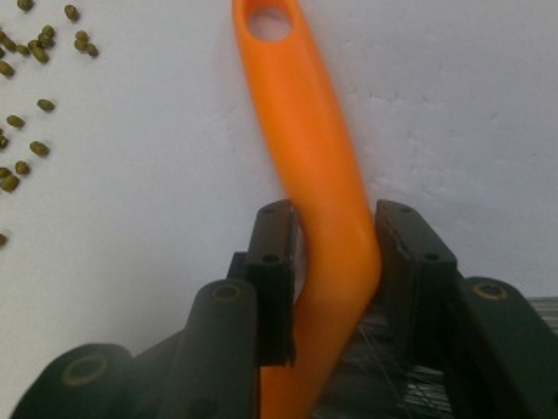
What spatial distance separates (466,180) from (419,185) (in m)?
0.014

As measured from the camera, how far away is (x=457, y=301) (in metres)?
0.064

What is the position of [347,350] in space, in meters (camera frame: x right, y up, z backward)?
(0.015, -0.031, -0.083)

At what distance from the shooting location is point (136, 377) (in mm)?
58

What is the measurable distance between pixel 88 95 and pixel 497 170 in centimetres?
14.0

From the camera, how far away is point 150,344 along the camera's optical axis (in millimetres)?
114

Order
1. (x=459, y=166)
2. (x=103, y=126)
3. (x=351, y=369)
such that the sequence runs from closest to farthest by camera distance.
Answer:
(x=351, y=369), (x=459, y=166), (x=103, y=126)

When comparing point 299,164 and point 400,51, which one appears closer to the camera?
point 299,164

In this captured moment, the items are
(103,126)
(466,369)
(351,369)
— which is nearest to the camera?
(466,369)

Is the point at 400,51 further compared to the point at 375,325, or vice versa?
the point at 400,51

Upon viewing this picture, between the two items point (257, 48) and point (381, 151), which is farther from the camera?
point (381, 151)

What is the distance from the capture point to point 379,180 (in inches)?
4.47

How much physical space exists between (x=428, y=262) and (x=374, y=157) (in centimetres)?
5.6

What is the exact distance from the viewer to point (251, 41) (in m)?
0.098

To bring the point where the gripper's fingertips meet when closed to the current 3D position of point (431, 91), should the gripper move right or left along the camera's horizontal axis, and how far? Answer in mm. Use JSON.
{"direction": "right", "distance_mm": 34}

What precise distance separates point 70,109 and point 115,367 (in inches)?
4.49

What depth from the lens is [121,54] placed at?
0.142 meters

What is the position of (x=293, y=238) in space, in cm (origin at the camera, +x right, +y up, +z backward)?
(0.3, -0.6, -8.1)

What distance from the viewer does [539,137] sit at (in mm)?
108

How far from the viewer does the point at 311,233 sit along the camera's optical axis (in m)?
0.084

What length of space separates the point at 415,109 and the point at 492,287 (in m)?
0.069

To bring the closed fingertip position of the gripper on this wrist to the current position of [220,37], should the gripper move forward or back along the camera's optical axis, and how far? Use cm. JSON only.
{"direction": "forward", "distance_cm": 2.4}

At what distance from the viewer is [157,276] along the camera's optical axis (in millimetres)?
118

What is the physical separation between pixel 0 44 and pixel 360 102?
141 mm

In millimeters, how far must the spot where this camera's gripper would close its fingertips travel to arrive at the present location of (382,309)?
33

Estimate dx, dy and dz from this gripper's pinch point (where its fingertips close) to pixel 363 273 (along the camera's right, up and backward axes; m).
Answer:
(0.003, -0.007, 0.031)

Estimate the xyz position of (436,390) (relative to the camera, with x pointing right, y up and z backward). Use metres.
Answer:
(0.032, -0.037, -0.076)
